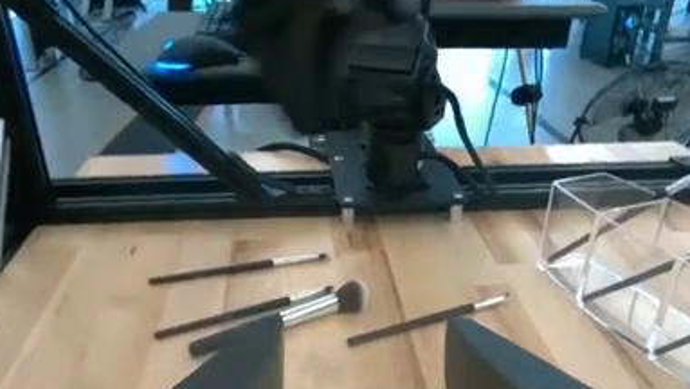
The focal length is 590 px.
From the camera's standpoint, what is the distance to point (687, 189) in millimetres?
626

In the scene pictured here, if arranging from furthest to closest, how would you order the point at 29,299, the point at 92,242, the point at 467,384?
the point at 92,242
the point at 29,299
the point at 467,384

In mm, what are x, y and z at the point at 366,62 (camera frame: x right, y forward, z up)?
(17, 502, 110)

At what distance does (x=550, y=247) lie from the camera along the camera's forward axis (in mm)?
526

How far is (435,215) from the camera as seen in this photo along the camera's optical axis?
59.0 cm

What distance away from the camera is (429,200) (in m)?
0.570

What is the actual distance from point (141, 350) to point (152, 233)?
0.173 m

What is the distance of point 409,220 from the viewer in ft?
1.894

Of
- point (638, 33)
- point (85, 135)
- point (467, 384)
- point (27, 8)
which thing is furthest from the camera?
point (638, 33)

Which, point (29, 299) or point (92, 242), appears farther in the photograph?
point (92, 242)

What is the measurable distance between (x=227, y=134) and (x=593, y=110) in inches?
88.18

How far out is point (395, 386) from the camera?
369 millimetres

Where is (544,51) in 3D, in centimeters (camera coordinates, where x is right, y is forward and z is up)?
(156.4, 477.6, 111.4)

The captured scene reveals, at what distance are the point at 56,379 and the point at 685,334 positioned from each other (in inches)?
17.16

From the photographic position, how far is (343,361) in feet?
1.283

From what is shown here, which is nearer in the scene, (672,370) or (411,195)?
(672,370)

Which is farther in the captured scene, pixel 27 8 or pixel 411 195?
pixel 411 195

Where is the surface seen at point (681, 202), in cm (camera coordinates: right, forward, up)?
(34.9, 62.3, -1.0)

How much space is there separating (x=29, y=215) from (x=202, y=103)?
0.368 meters

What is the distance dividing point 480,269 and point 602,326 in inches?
4.21

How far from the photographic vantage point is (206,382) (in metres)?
0.073

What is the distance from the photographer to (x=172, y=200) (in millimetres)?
577

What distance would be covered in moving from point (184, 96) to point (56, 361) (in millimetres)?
542
